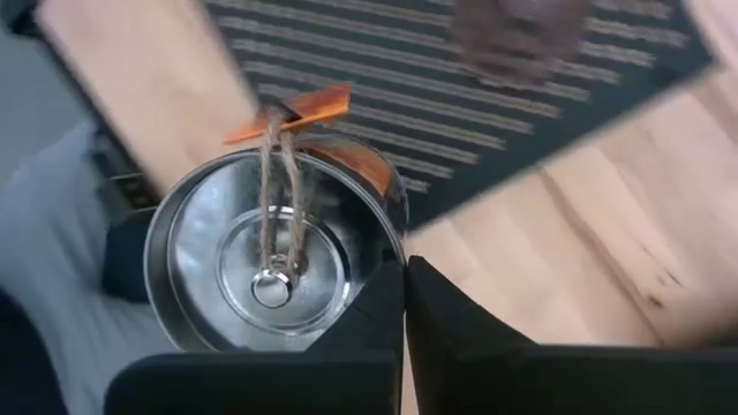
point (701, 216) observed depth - 12.1 in
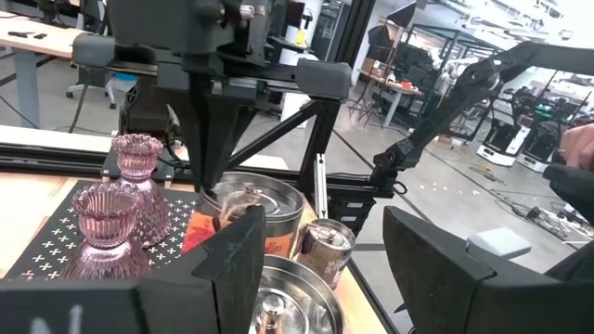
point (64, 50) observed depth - 58.4 in
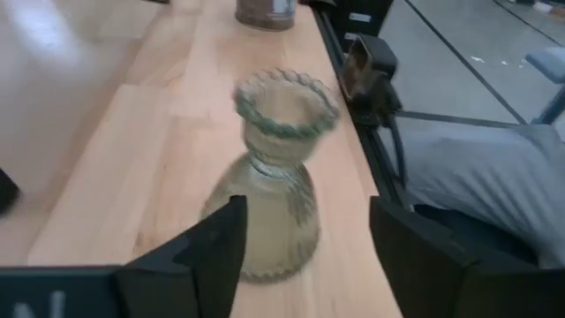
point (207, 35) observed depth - 12.3 in
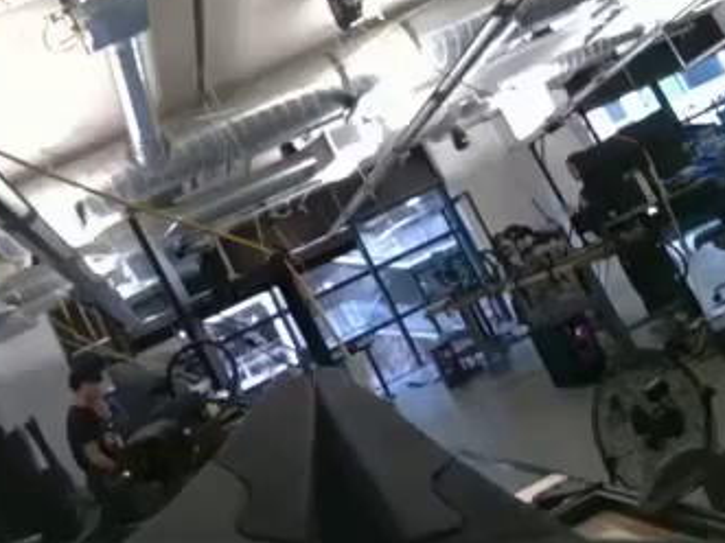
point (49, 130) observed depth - 133.5 in
